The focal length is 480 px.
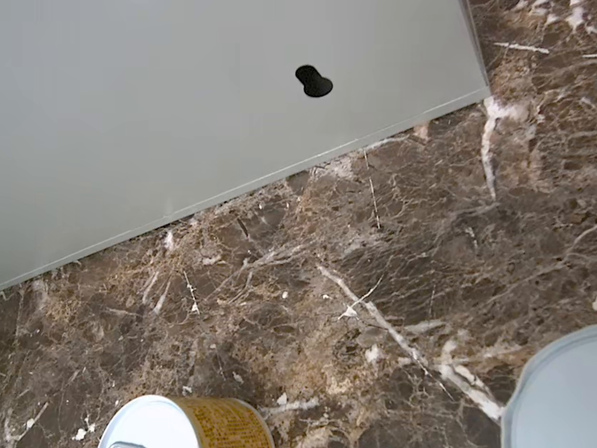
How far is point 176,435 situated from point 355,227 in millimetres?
141

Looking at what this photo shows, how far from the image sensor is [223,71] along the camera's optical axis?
0.23m

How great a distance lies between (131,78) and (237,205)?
123 millimetres

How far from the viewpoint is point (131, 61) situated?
0.22 meters

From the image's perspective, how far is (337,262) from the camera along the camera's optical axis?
281mm

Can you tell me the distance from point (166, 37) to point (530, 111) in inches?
7.05

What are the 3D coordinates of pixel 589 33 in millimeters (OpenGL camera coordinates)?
(148, 90, -241)

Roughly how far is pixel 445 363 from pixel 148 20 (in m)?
0.20

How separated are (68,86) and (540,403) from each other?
0.23 meters

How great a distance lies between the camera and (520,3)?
0.876 feet

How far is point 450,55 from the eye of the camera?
0.755ft

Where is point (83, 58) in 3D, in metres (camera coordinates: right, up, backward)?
(-0.091, 0.065, -0.218)

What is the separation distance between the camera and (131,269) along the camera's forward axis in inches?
14.80

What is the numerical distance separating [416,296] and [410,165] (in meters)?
0.07

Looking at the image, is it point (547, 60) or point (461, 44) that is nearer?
point (461, 44)

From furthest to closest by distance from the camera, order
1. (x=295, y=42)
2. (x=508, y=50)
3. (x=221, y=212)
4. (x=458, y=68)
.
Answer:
(x=221, y=212) > (x=508, y=50) > (x=458, y=68) > (x=295, y=42)

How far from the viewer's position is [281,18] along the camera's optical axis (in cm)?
20.5

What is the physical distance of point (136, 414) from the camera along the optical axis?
249 mm

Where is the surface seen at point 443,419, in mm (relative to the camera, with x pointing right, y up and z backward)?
(71, -90, -224)

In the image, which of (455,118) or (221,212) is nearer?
(455,118)

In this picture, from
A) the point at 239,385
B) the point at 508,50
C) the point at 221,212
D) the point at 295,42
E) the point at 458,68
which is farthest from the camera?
the point at 221,212

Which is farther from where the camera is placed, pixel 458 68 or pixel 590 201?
pixel 458 68

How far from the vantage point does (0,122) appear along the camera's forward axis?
251 mm
